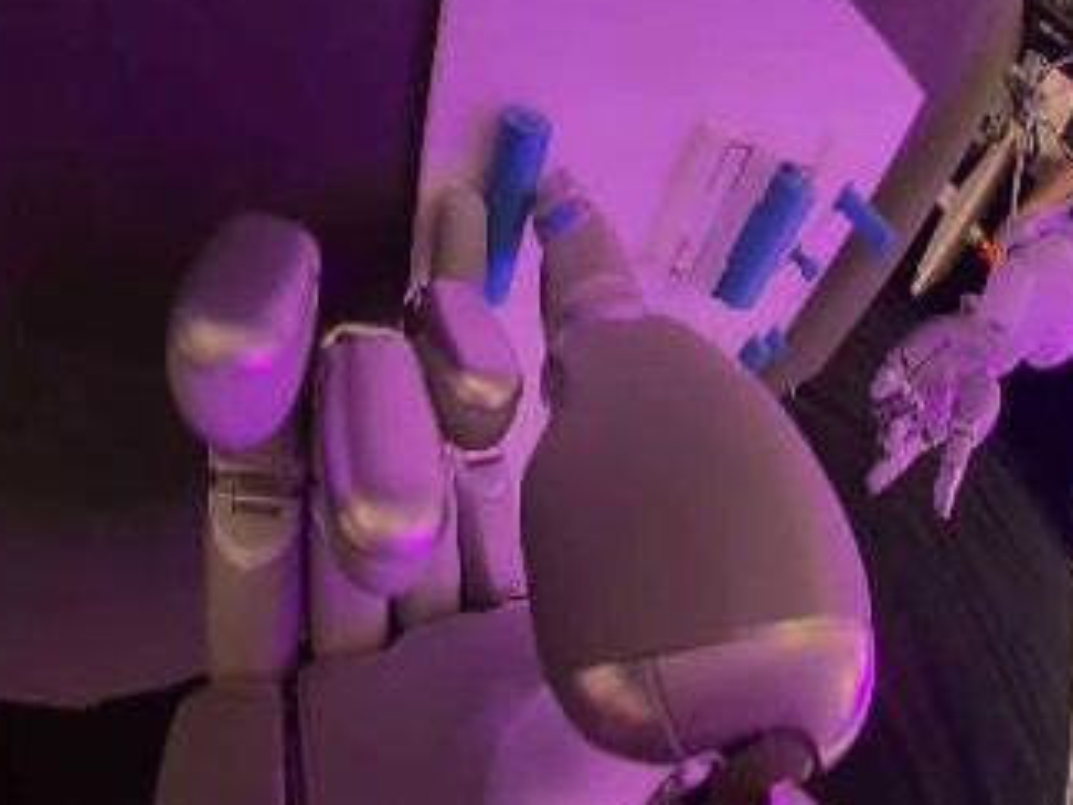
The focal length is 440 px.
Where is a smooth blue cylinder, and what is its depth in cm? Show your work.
Pixel: (776, 216)
Edges: (731, 307), (799, 170)
Size in the image = √((799 - 731)² + (307 - 170)²) = 153 px
True size ≈ 6.3 cm
Depth = focal length × true size / size in the image = 440 × 6.3 / 153 = 18.1 cm
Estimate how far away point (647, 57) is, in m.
0.13
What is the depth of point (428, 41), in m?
0.10
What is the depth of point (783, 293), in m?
0.32
